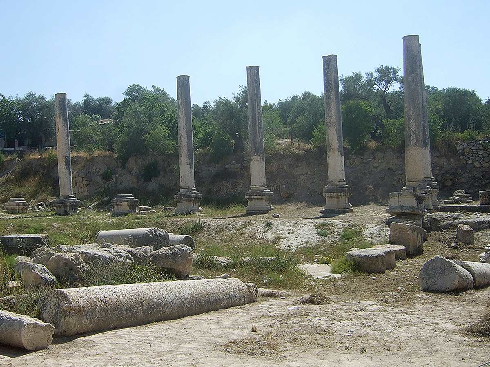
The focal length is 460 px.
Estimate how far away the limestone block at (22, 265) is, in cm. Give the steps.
Edge pixels: (21, 255), (21, 274)
Real span ~ 30.7 cm
Span in pixels = 274 - 255 = 19 px
Depth = focal length * real span / span in pixels = 460 * 30.7 / 19 = 743.3 cm
